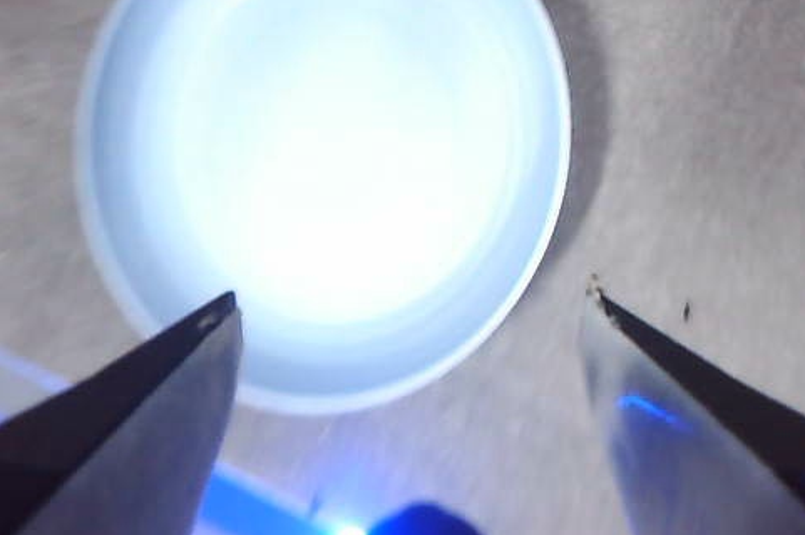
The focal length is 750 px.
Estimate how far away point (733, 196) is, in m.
0.262
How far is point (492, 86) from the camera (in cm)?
28.8
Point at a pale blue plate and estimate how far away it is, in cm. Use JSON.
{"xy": [133, 253], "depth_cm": 32.5}
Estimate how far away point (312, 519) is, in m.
0.304
